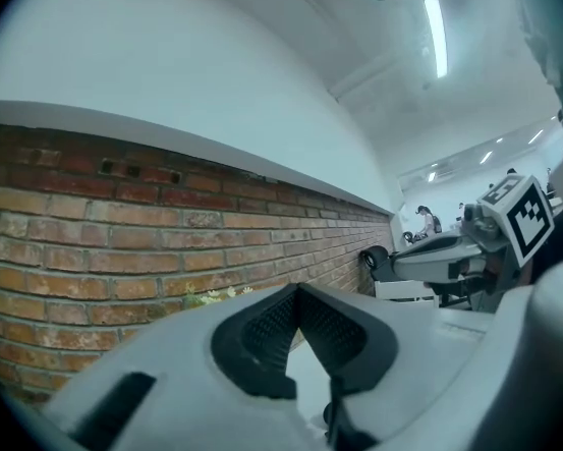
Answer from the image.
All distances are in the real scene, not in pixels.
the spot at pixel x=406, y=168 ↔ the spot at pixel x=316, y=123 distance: 252.2 centimetres.
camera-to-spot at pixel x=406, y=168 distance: 217.6 centimetres.
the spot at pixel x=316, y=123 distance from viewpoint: 79.3 centimetres.
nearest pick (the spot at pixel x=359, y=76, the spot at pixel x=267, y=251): The spot at pixel x=267, y=251.
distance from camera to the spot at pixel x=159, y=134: 27.4 centimetres.
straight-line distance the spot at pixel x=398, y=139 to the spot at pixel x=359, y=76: 176.0 centimetres.
